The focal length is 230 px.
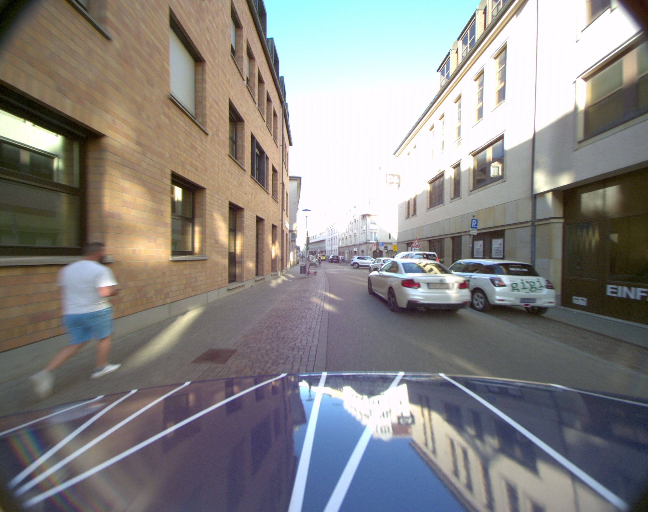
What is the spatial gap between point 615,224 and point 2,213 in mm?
13992

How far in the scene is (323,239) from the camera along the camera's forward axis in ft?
242

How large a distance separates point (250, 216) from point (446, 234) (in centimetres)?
1197

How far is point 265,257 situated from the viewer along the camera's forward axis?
42.8 ft

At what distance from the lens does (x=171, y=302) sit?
542cm

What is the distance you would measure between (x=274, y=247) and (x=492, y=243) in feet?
41.1

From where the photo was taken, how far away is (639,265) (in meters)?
6.03

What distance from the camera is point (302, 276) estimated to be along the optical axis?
1870cm

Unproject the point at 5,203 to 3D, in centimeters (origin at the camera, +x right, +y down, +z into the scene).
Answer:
(-533, -91, 380)

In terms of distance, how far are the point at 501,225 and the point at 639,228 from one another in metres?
4.27

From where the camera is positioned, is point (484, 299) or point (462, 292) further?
point (484, 299)

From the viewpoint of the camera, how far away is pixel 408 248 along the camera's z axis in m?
21.3

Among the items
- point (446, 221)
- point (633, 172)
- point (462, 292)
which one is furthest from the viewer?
point (446, 221)

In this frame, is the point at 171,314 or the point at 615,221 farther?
the point at 615,221

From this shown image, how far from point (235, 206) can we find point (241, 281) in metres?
3.18

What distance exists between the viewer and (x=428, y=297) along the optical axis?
190 inches

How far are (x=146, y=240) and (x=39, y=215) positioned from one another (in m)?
1.44

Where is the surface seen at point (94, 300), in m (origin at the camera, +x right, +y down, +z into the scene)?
(-2.65, 0.48, 2.62)

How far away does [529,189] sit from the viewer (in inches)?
352

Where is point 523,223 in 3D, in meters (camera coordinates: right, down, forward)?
(7.97, -1.41, 9.13)

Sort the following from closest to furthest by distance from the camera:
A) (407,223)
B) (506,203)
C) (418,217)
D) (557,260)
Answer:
(557,260), (506,203), (418,217), (407,223)

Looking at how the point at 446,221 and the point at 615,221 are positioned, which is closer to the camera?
the point at 615,221

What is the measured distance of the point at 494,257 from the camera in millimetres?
10861
